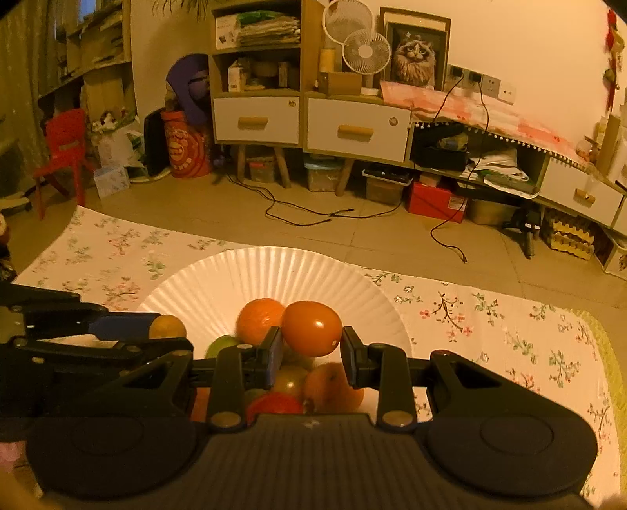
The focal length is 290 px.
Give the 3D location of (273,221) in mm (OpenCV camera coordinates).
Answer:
(-129, -157, 1003)

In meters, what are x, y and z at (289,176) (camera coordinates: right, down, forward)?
(-0.091, -0.374, 1.171)

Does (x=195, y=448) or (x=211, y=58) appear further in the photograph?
(x=211, y=58)

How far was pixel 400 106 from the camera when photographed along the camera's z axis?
2.738 feet

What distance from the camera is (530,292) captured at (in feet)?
2.483

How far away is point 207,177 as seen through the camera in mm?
1287

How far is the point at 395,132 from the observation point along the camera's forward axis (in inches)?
35.31

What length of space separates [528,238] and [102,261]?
4.082ft

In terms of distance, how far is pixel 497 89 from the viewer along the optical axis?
86.2 cm

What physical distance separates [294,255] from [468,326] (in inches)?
6.94

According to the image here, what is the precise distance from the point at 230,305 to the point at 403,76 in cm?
116.8

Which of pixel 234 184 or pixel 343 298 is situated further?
pixel 234 184

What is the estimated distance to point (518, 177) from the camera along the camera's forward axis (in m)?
0.827

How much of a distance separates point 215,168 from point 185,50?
2.293 feet

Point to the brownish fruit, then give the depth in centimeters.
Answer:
(168, 326), 16.7 centimeters

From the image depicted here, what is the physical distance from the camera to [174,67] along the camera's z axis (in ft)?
3.061

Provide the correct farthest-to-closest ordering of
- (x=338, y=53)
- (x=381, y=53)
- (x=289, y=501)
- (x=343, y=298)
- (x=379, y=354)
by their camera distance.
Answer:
(x=338, y=53) > (x=381, y=53) > (x=343, y=298) > (x=379, y=354) > (x=289, y=501)

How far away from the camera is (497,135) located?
777mm
